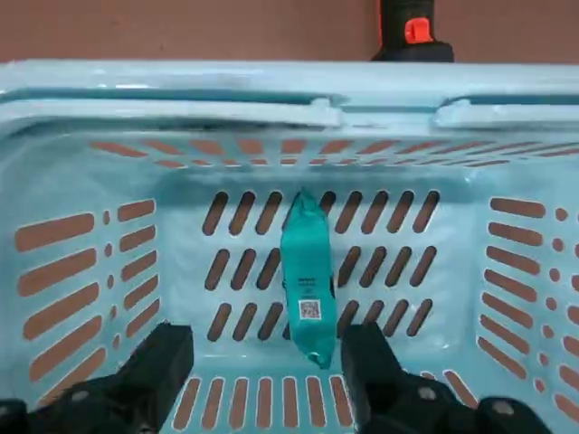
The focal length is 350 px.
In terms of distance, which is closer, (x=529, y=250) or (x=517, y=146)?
(x=517, y=146)

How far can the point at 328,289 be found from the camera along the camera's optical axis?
0.249m

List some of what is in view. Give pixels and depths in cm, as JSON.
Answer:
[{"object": "light-blue basket", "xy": [181, 110], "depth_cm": 10.6}, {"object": "potato chips", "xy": [306, 281], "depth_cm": 25.0}]

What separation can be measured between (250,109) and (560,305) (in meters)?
0.226

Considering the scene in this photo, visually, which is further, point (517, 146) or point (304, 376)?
point (304, 376)

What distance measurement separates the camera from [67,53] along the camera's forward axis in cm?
26.2

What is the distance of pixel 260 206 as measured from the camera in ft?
0.944

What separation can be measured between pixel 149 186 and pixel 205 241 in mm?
64

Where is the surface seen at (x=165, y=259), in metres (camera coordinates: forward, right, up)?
(0.285, -0.104, -0.031)

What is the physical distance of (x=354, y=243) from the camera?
0.971 ft

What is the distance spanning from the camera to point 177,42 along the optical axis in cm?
26.5

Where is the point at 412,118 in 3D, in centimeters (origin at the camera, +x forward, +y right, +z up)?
(11.7, 4.0, 3.4)

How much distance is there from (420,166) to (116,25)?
260 mm

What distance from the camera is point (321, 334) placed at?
254mm

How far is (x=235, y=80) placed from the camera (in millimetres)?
105

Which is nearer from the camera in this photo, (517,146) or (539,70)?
(539,70)

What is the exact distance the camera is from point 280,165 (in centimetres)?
27.9

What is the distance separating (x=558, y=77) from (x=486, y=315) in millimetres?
228
